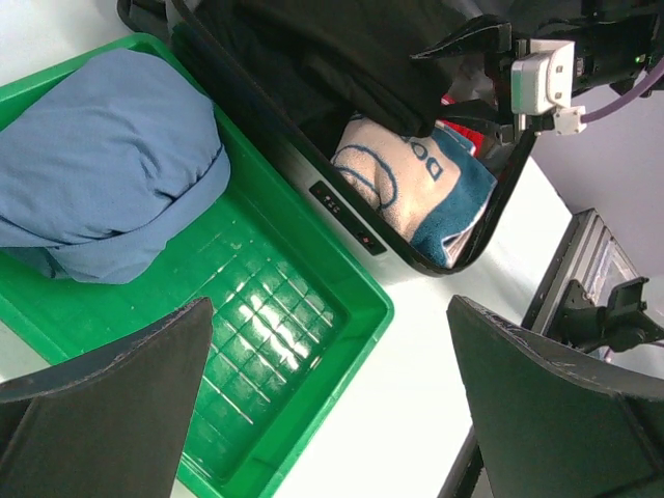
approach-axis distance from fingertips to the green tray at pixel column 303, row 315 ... 143 millimeters
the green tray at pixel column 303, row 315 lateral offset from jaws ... left: 27 millimeters
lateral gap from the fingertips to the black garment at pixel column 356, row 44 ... right: 30 millimeters
